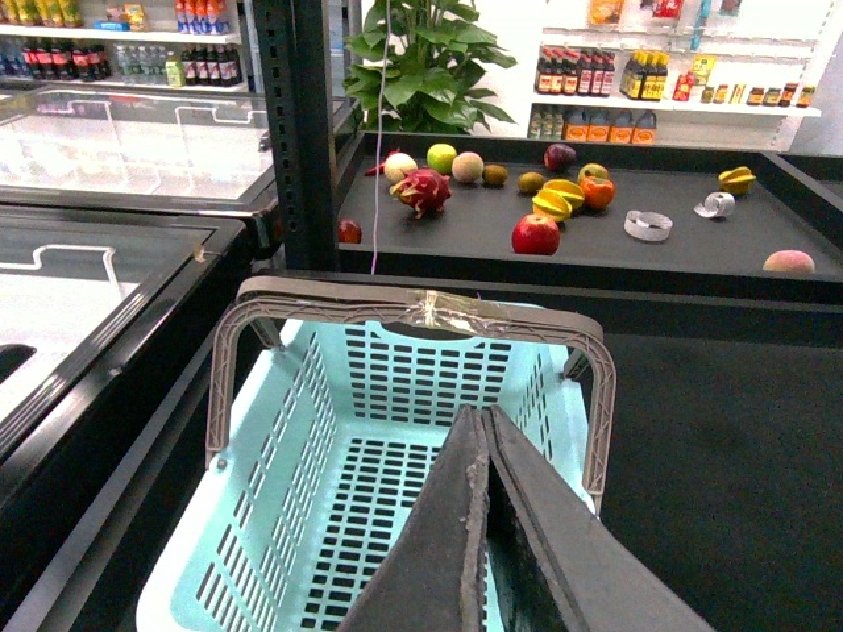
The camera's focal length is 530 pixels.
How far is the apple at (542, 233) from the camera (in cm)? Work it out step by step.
Actual span ≈ 9.6 cm
Edges: (513, 232), (560, 235)
Span in the image = √((560 − 513)² + (235 − 232)²) = 47 px
Depth = focal length × actual span ÷ span in the image = 530 × 9.6 ÷ 47 = 108.3 cm
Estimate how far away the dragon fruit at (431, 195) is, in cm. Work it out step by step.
Actual span ≈ 11.2 cm
Edges: (409, 175), (443, 207)
Span in the image = √((443 − 409)² + (207 − 175)²) = 47 px
Depth = focal length × actual span ÷ span in the image = 530 × 11.2 ÷ 47 = 126.3 cm
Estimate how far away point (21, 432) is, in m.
0.46
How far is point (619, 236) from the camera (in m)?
1.23
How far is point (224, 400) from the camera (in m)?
0.37
